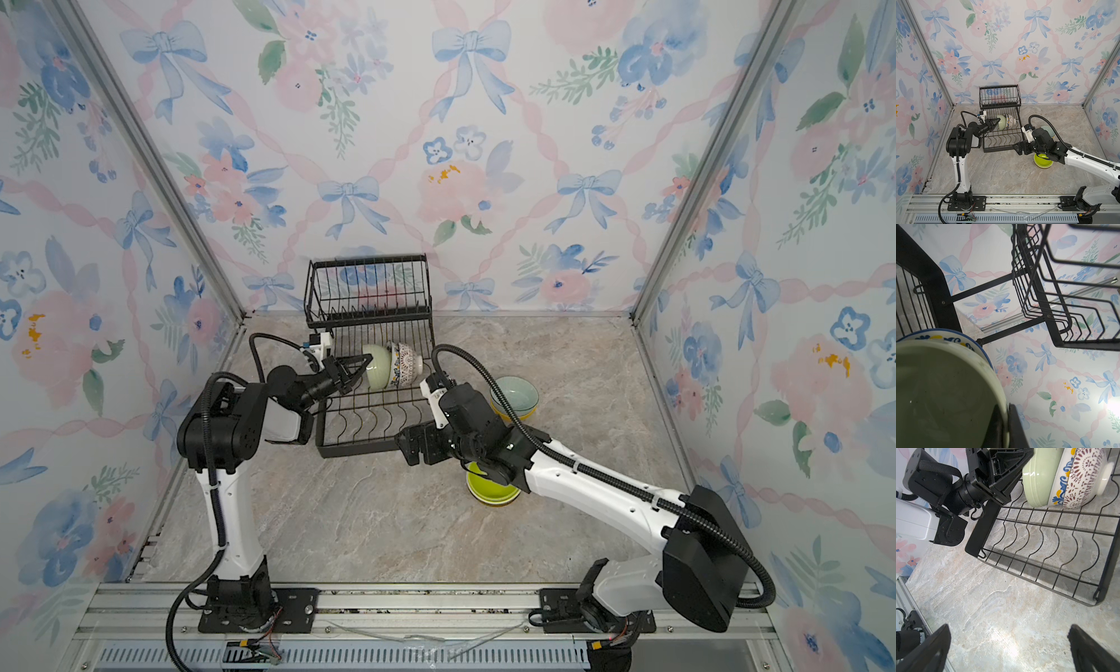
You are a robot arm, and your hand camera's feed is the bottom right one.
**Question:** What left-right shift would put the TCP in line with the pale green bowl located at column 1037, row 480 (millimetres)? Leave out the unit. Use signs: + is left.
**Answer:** -45

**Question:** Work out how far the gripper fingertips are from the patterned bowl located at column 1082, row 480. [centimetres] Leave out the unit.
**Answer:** 24.4

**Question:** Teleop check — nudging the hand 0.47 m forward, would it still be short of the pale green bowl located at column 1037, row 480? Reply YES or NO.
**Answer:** NO.

